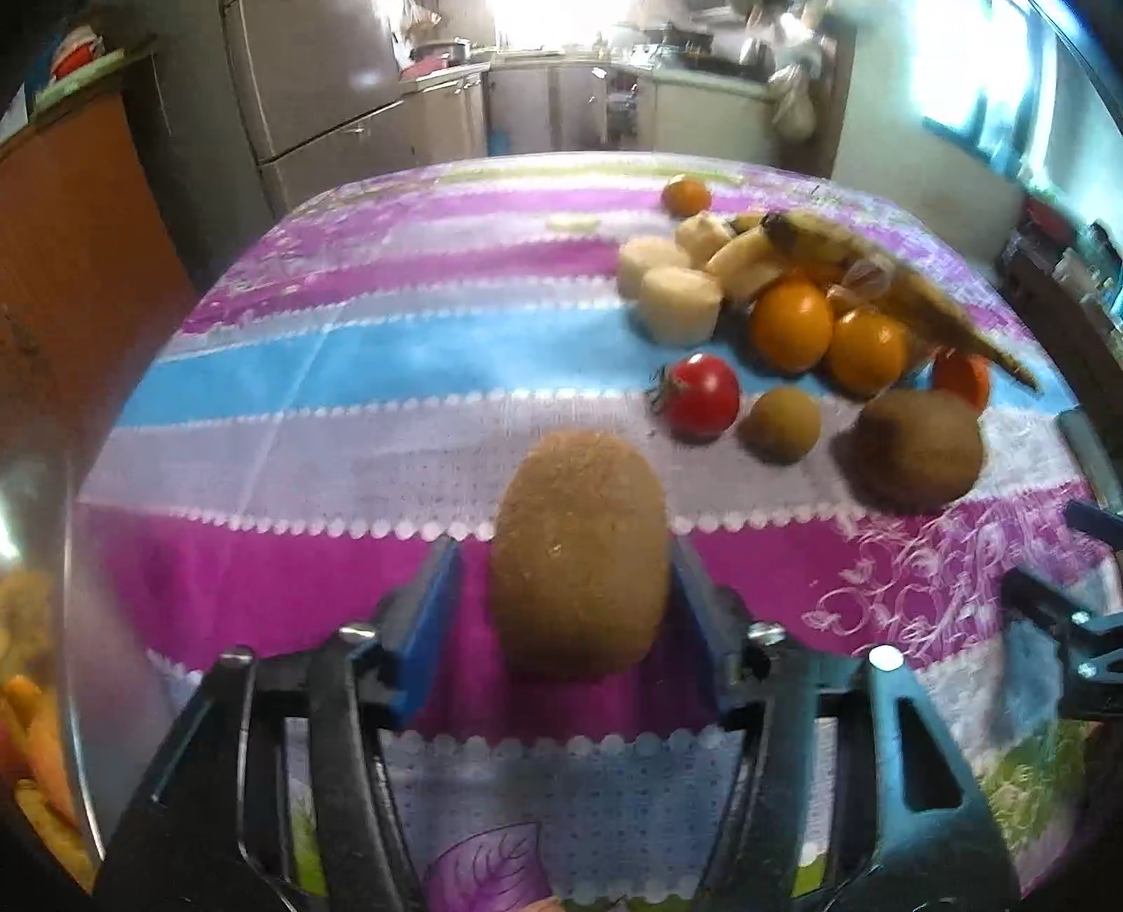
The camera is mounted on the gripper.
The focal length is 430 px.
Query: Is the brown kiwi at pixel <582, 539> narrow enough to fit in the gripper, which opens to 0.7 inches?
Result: no
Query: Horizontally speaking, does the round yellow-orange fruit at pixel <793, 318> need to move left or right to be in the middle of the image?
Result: left
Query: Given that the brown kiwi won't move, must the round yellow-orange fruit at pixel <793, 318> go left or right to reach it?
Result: left
